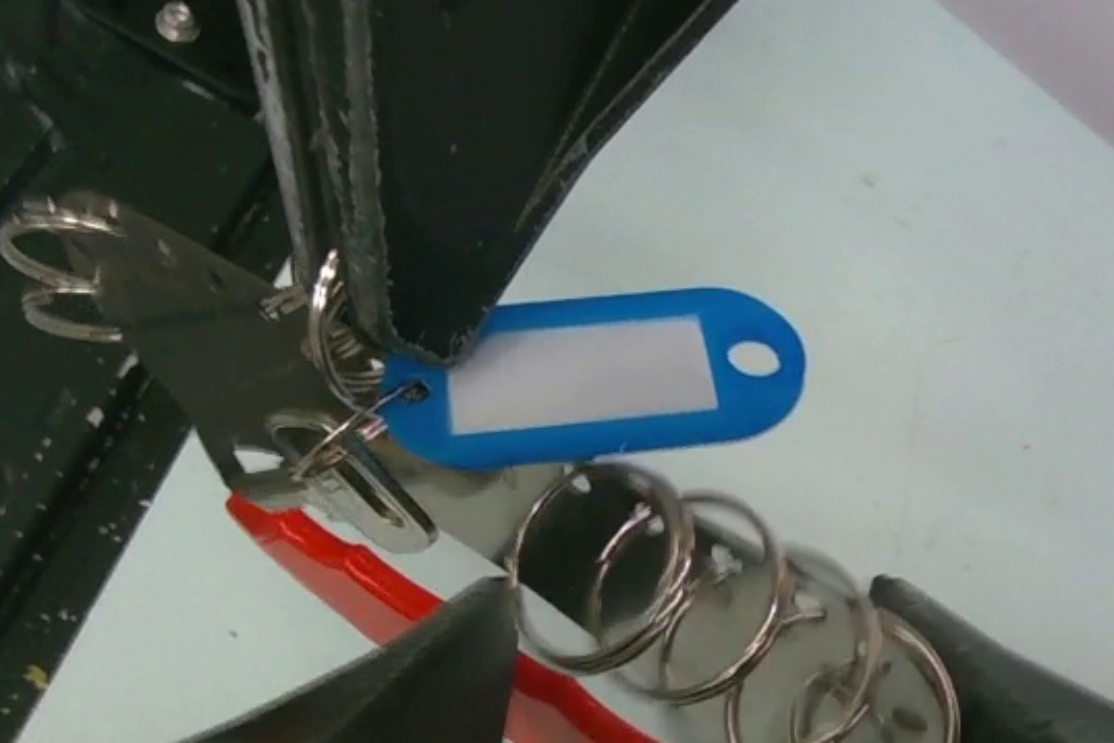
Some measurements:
real length of the blue tag:
45mm
estimated depth of the blue tag:
99mm
